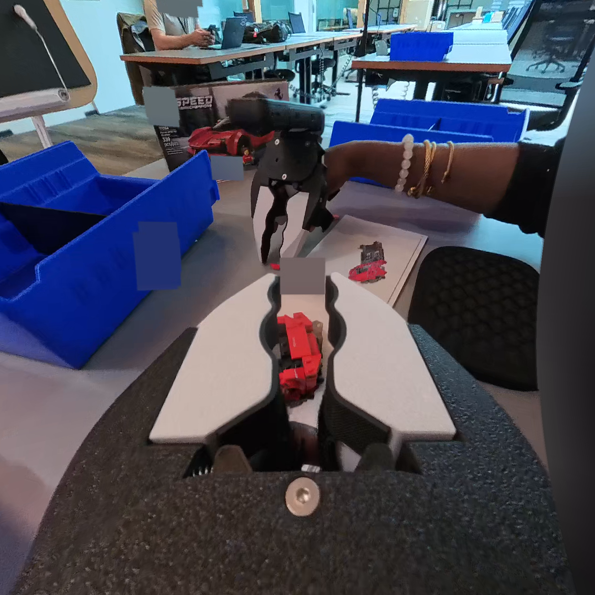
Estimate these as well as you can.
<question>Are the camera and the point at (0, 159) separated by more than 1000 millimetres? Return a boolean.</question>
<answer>True</answer>
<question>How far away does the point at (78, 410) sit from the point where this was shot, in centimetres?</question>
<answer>23.6</answer>
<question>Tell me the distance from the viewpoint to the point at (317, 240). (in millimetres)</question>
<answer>406</answer>
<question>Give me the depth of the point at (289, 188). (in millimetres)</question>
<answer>358</answer>
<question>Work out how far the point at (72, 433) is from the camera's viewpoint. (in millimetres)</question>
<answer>223</answer>
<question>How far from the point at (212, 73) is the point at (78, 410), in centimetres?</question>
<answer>255.9</answer>
